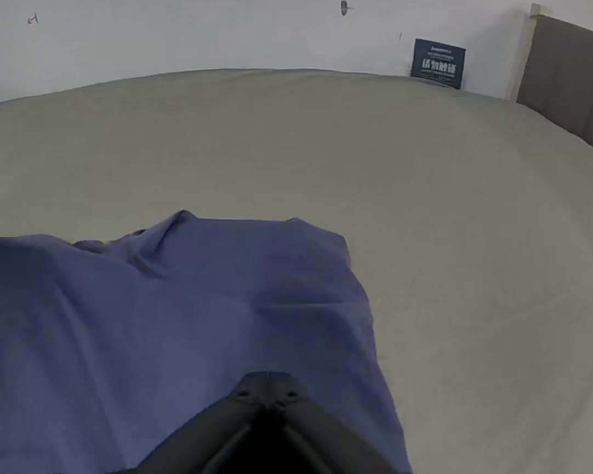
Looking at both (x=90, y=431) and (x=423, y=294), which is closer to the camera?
(x=90, y=431)

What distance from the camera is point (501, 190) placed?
34.5 centimetres

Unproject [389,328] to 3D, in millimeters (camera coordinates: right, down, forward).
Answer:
(65, 63, 205)

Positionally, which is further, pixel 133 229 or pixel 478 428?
pixel 133 229

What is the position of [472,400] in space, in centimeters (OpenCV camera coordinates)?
(11.7, 10.5, 16.6)

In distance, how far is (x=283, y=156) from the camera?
37.0 cm

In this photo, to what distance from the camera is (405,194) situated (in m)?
0.324

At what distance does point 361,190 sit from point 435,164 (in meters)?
0.139

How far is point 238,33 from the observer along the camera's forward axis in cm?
73.4

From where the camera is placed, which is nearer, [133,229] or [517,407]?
[517,407]

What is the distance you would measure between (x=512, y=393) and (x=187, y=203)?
32.0 centimetres

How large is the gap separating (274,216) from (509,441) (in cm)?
26.1

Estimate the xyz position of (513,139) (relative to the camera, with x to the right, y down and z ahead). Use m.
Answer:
(0.421, -0.185, 0.490)

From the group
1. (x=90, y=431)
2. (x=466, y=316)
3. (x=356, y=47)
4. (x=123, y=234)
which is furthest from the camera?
(x=356, y=47)

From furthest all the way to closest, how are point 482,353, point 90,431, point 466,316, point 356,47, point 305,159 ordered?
point 356,47, point 305,159, point 466,316, point 482,353, point 90,431

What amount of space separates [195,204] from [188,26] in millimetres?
720

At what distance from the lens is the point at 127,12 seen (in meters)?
0.646

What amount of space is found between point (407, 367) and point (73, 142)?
0.544 meters

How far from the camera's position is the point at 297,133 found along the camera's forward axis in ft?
1.388

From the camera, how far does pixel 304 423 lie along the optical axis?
0.249 ft

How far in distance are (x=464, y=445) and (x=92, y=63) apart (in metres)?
1.148

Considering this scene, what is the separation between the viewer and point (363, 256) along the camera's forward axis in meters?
0.253

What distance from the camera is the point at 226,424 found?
0.241 ft
